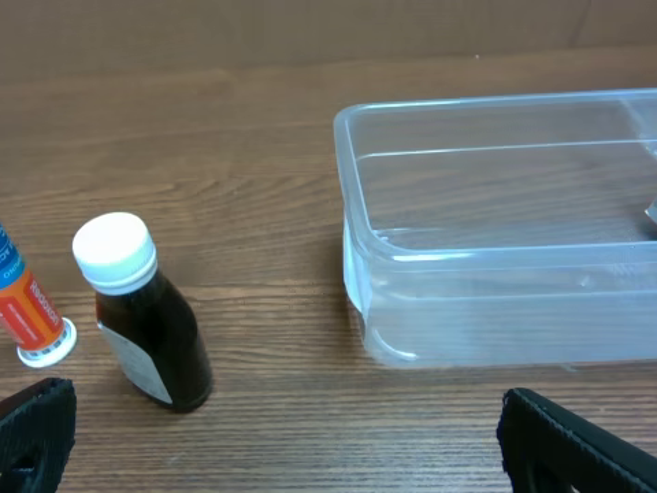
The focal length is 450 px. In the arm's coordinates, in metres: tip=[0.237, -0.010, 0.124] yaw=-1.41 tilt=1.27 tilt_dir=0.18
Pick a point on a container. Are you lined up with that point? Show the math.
Container: at (513, 267)
Spot straight below the gripper: below the picture
Gap right in the picture ≈ 0.094 m
Gap up in the picture ≈ 0.083 m
Picture right, in the arm's axes = (cos(yaw), sin(yaw)) = (cos(-1.41), sin(-1.41)) = (0.160, -0.987)
Picture up, in the arm's axes = (-sin(yaw), cos(yaw)) = (0.987, 0.160)
Move = gap right × picture right + gap up × picture up = 0.094 × (0.160, -0.987) + 0.083 × (0.987, 0.160) = (0.097, -0.079) m
Goal = tip + move = (0.237, -0.010) + (0.097, -0.079) = (0.334, -0.089) m
Distance to move = √(0.097² + (-0.079)²) = 0.125 m
Lined up (within 0.02 m)? 0.125 ≥ 0.02, so no
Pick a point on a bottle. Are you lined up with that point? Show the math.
Bottle: at (145, 317)
Spot straight below the gripper: below the picture
Gap right in the picture ≈ -0.061 m
Gap up in the picture ≈ 0.072 m
Picture right, in the arm's axes = (cos(yaw), sin(yaw)) = (cos(-1.41), sin(-1.41)) = (0.160, -0.987)
Picture up, in the arm's axes = (-sin(yaw), cos(yaw)) = (0.987, 0.160)
Move = gap right × picture right + gap up × picture up = -0.061 × (0.160, -0.987) + 0.072 × (0.987, 0.160) = (0.061, 0.072) m
Goal = tip + move = (0.237, -0.010) + (0.061, 0.072) = (0.298, 0.062) m
Distance to move = √(0.061² + 0.072²) = 0.094 m
Lined up (within 0.02 m)? 0.094 ≥ 0.02, so no
